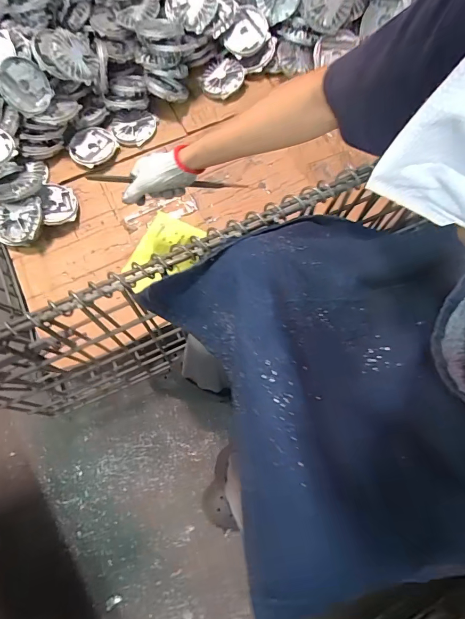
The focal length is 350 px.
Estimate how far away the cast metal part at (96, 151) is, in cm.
85.8
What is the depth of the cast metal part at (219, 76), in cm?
86.6
